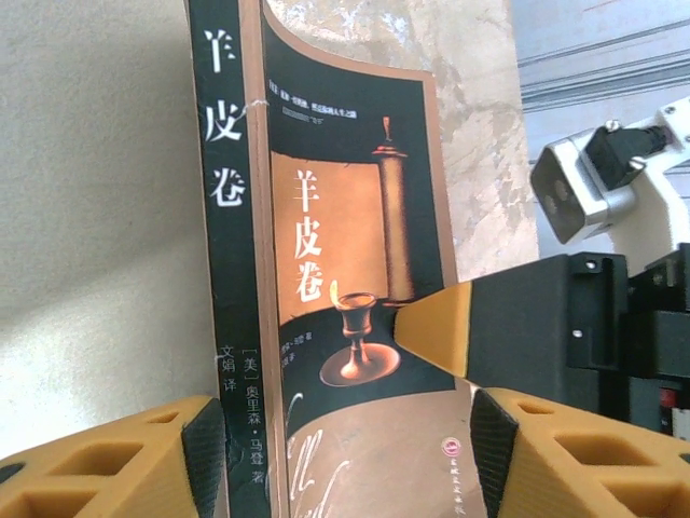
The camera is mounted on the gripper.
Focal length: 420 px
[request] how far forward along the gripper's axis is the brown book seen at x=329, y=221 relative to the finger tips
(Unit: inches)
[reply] Approximately 3.4 in.
